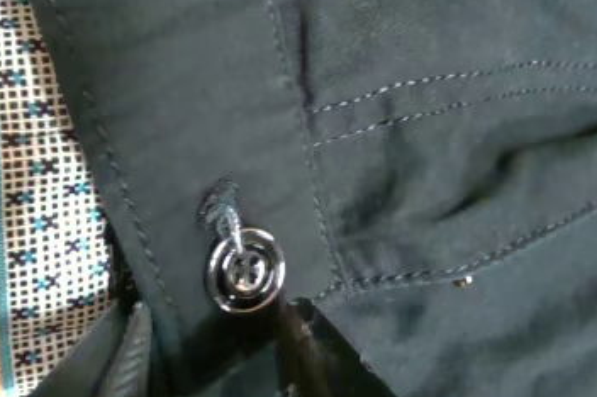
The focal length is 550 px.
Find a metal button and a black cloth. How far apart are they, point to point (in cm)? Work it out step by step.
Metal button: pixel (246, 265), depth ≈ 9.9 cm
Black cloth: pixel (401, 19), depth ≈ 12.1 cm
Gap in the image plane ≈ 6.0 cm
Depth gap = 12.1 − 9.9 = 2.2 cm
Straight-line distance = √(gap in the image plane² + depth gap²) = √(6.0² + 2.2²) = 6.4 cm
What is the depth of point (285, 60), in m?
0.110
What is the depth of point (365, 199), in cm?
11.8
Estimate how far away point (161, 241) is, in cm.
9.6
